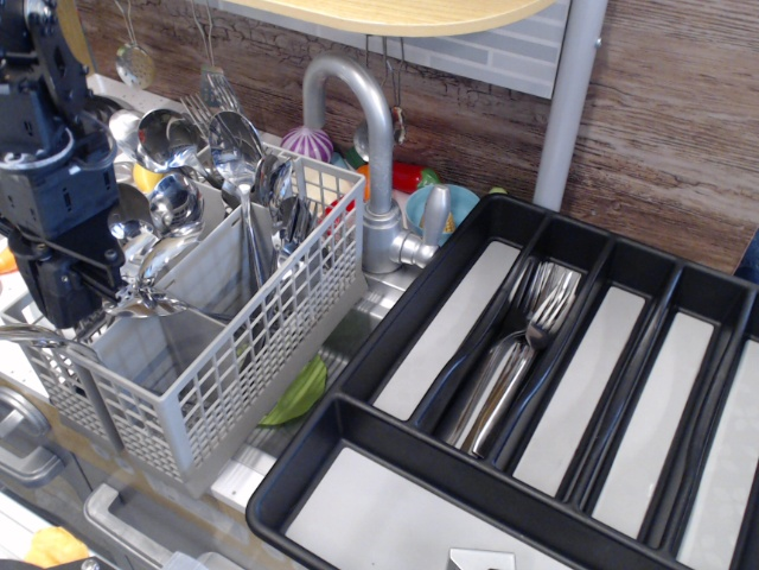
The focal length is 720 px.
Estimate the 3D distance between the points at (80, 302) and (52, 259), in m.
0.038
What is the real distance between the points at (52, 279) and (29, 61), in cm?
10.8
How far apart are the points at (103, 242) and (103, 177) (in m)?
0.036
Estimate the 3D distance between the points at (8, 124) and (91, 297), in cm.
11.4
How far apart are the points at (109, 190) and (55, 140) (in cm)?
4.5
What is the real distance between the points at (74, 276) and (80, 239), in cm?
2.4
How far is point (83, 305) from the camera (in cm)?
39.7
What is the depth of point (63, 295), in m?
0.370
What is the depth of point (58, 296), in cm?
37.4
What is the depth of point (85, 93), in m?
0.344
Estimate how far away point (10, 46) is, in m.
0.283
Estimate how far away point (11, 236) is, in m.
0.373
